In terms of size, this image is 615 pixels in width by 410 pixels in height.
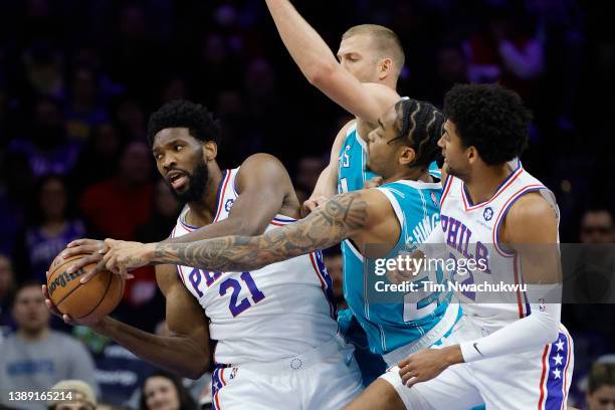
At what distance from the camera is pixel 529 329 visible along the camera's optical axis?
7935 millimetres

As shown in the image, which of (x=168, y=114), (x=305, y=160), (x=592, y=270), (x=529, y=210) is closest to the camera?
(x=529, y=210)

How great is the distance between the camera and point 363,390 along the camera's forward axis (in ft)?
31.2

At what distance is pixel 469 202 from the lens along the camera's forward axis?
8.44m

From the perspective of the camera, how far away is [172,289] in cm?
996

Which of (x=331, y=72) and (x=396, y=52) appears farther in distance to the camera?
(x=396, y=52)

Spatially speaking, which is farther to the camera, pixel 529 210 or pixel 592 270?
pixel 592 270

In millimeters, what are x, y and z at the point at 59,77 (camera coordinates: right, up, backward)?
(-2451, 1258, -19320)

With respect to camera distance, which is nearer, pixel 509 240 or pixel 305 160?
pixel 509 240

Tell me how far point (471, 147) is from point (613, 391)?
11.7 feet

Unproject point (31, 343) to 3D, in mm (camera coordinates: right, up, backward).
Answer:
(-2034, -1019, -14399)

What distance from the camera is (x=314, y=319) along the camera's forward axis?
9.59 meters

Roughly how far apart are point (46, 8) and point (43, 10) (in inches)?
5.2

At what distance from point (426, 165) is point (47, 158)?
383 inches

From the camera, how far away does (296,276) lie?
958 cm

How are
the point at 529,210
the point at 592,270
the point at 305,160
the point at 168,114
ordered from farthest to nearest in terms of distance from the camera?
the point at 305,160 → the point at 592,270 → the point at 168,114 → the point at 529,210

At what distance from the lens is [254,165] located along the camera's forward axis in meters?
9.57

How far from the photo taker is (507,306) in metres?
8.27

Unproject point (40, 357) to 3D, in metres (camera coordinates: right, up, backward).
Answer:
(-1.96, -1.12, -14.31)

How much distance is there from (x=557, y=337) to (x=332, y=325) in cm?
182

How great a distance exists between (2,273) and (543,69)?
5.52 meters

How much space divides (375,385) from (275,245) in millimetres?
850

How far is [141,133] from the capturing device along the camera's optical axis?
60.1 feet
